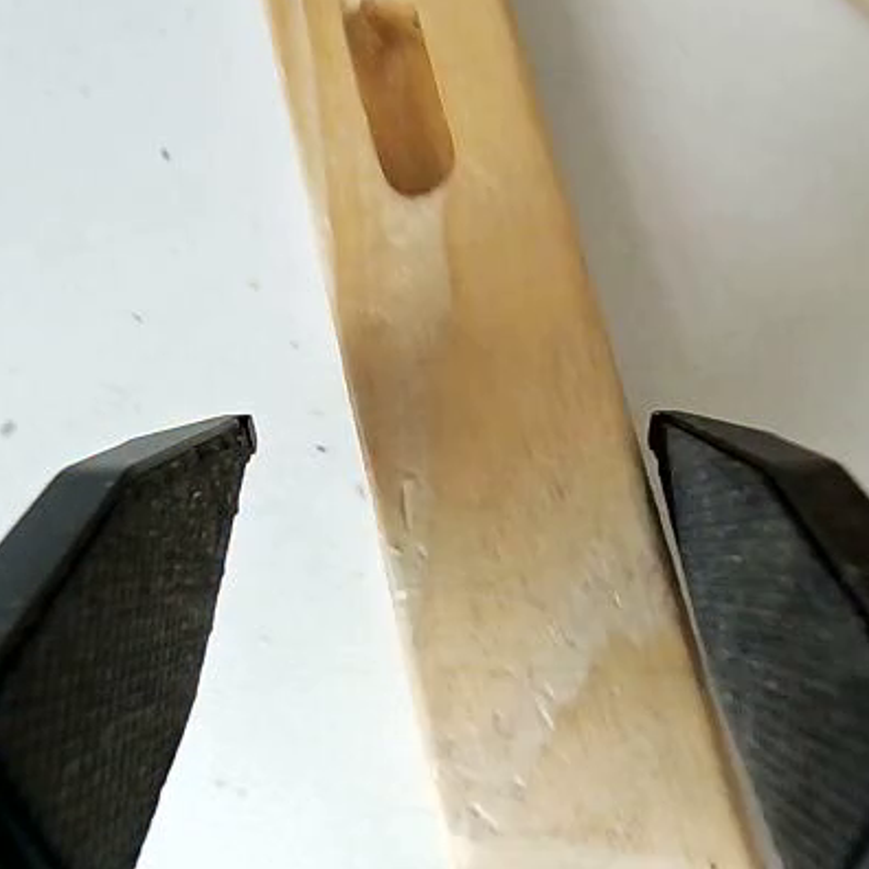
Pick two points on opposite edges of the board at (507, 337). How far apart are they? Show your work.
Real size ~ 3.7 cm
Opposite edges: (349, 382), (597, 313)
Size in pixels = sqrt((597 - 349)**2 + (382 - 313)**2) = 257 px
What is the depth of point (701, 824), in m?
0.083
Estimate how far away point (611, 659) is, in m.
0.086
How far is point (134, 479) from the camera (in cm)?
7.0
